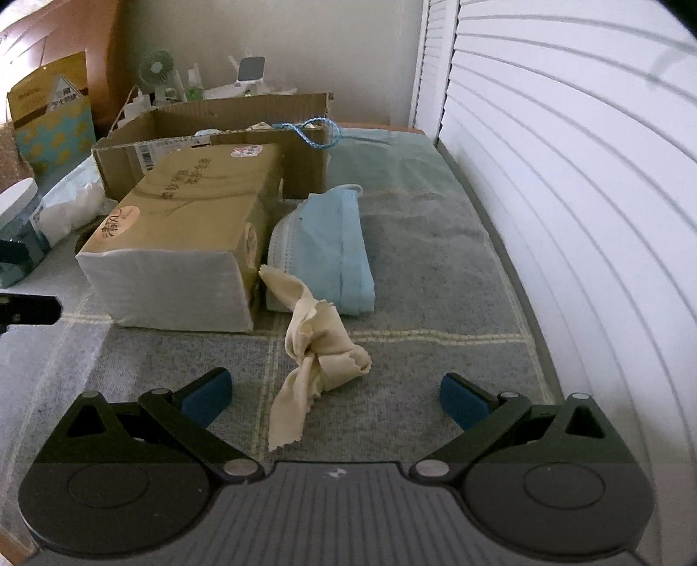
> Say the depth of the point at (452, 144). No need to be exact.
39 centimeters
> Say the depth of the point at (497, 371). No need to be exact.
16 centimeters
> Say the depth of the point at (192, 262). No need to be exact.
14 centimeters
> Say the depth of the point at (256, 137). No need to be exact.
22 centimeters
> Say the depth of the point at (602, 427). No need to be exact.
6 centimeters
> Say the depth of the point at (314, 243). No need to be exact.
18 centimeters
